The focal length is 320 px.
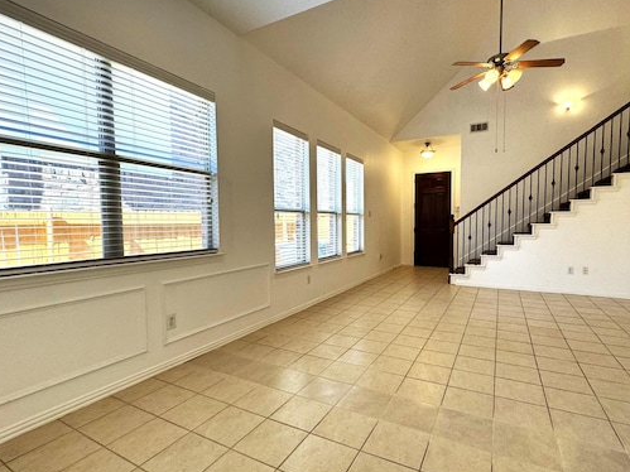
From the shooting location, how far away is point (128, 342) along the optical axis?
7.79 feet

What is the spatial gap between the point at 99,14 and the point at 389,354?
335 centimetres

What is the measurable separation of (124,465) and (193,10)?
3.29m

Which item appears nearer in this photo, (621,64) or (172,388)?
(172,388)

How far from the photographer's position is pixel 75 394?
210cm

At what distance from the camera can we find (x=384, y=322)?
146 inches

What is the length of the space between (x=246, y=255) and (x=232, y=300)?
487mm

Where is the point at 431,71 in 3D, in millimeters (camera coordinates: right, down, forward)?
(2052, -2878, 5592)

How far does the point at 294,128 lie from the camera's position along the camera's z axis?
13.4ft

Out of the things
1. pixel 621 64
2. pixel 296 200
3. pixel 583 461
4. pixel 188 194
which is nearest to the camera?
pixel 583 461

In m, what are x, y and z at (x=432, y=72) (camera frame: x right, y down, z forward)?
(2.10, -2.89, 5.66)

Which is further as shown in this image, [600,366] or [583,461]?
[600,366]

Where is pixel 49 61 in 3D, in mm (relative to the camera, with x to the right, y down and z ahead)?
(-1596, -1052, 2032)

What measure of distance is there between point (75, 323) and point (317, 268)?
299 centimetres

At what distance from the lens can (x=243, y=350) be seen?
302 centimetres

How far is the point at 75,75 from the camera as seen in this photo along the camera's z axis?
214 cm

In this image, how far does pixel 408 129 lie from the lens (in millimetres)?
6938

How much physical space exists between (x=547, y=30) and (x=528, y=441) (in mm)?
6799

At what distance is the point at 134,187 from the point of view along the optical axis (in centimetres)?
247

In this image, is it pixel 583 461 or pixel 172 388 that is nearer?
pixel 583 461

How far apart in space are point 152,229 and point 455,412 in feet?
8.34

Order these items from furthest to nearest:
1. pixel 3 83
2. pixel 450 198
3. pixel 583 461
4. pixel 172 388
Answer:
pixel 450 198 > pixel 172 388 > pixel 3 83 > pixel 583 461

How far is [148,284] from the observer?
98.6 inches
